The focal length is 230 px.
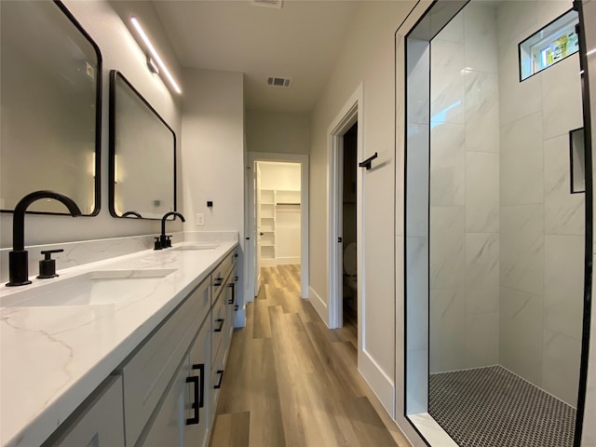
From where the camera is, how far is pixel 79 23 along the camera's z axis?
100 cm

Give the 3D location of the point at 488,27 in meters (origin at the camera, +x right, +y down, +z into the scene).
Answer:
(1.39, -1.43, 1.68)

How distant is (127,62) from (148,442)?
1860 mm

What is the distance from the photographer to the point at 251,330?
2.33 m

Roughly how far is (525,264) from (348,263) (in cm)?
175

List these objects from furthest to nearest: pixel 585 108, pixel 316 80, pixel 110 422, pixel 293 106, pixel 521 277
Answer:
pixel 293 106 → pixel 316 80 → pixel 521 277 → pixel 585 108 → pixel 110 422

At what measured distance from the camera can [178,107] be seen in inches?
88.9

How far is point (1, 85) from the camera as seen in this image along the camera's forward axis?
69 centimetres

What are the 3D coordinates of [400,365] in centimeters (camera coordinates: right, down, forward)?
(54, 75, 121)

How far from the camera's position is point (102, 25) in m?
1.17

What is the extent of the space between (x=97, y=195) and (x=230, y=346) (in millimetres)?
1543

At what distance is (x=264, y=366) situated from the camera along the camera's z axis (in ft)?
5.70

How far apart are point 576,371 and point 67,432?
2.22 metres

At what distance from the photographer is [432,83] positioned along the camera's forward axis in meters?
1.58

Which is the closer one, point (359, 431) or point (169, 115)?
point (359, 431)

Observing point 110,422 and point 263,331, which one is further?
point 263,331

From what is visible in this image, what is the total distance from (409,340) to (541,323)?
1034 millimetres

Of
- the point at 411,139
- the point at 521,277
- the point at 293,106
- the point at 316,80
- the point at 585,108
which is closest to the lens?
the point at 585,108

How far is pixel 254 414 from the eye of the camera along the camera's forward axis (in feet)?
4.27

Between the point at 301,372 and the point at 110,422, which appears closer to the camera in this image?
the point at 110,422

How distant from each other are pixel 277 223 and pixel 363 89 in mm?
4509

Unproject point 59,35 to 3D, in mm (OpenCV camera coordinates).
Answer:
(-932, -732, 896)

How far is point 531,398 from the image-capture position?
4.63 ft
